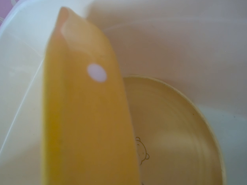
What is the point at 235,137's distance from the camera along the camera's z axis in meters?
0.170

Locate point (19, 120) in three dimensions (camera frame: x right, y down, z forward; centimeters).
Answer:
(-13.1, 3.3, 15.4)

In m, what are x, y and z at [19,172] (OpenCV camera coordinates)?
(-0.135, 0.097, 0.157)

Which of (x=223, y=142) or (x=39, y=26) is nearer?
(x=39, y=26)

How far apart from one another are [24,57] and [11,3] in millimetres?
196

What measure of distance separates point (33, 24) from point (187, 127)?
0.196m

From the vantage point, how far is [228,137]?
172 millimetres

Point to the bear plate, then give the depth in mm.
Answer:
(177, 138), 160 mm

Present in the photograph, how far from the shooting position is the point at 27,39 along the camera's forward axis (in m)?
0.140

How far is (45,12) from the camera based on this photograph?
118 mm

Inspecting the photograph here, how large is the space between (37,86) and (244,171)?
0.260 meters

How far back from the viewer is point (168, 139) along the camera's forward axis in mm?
164

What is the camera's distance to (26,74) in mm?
151

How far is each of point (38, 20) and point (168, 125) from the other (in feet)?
0.587

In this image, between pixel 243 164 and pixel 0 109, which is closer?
pixel 0 109

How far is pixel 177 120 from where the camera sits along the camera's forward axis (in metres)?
0.160

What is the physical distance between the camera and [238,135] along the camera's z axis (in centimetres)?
16.9
